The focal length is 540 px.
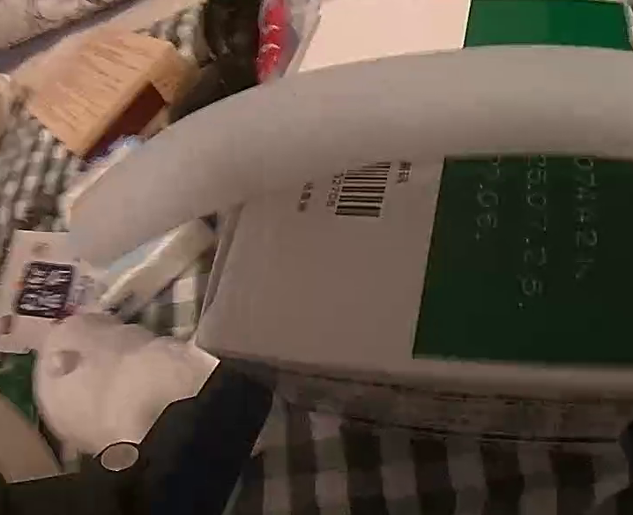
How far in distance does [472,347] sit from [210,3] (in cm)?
20.4

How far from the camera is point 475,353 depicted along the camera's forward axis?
0.077 meters

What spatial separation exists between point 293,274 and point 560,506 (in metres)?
0.090

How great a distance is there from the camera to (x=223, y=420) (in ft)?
0.313

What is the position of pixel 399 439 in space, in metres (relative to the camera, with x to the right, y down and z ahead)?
(0.021, 0.051, 0.146)

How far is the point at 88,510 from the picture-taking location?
7.2 cm

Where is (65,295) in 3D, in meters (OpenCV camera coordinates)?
(-0.114, 0.019, 0.226)

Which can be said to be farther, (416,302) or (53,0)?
(53,0)

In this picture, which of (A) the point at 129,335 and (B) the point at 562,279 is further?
(A) the point at 129,335

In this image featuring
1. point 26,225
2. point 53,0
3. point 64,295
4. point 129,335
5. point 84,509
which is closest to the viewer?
point 84,509

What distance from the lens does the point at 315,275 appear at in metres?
0.092

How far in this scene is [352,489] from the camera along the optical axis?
143mm

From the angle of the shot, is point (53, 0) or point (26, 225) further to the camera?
point (53, 0)

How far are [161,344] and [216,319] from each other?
0.264ft

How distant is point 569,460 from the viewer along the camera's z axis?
0.122 metres

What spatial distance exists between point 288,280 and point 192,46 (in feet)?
0.836

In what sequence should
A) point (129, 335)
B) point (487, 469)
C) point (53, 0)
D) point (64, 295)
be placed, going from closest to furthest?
point (487, 469)
point (129, 335)
point (64, 295)
point (53, 0)

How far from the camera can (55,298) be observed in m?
0.226

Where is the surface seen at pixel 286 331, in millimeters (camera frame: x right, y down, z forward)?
(-5, 12, 90)

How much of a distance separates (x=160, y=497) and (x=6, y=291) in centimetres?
19.9

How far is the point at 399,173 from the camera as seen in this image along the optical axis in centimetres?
9.5

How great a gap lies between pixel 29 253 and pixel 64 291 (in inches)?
1.36

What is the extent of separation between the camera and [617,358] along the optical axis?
0.068 m
